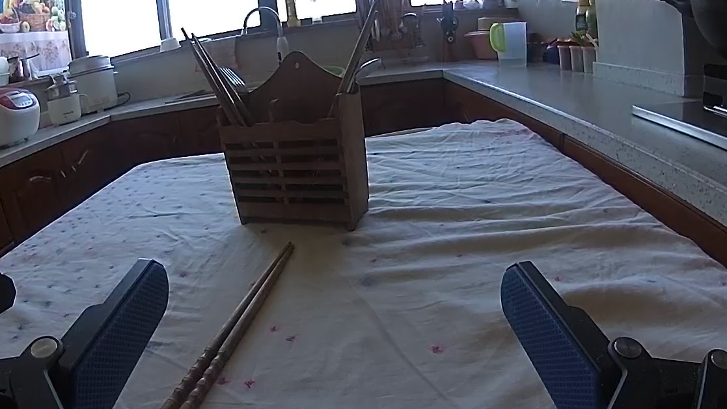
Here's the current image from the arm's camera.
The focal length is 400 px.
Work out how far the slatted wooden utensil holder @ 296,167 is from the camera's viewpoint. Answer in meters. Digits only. 0.411
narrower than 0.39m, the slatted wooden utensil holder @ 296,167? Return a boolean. True
